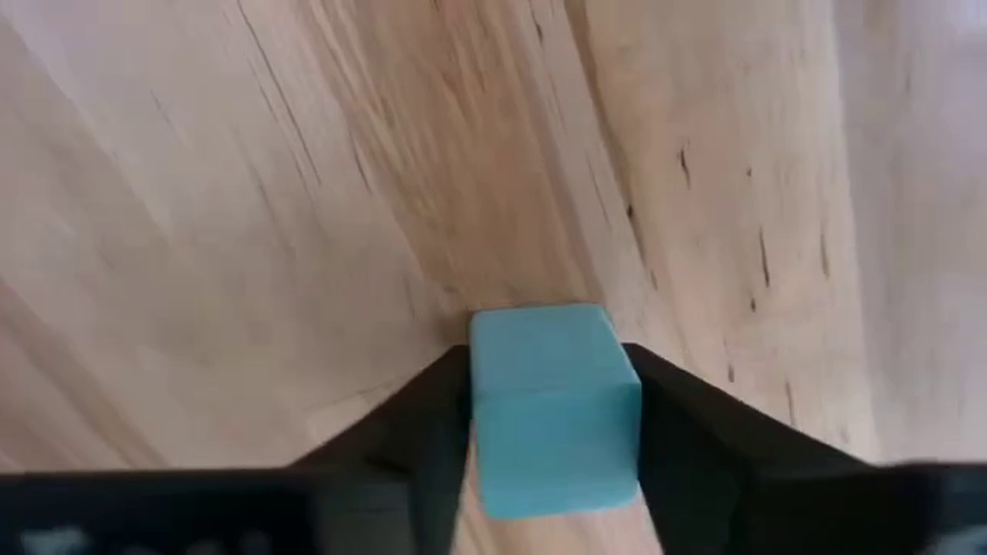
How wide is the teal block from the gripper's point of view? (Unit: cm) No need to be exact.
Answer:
3
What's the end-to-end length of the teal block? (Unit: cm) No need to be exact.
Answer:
4
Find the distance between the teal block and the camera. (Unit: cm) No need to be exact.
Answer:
9
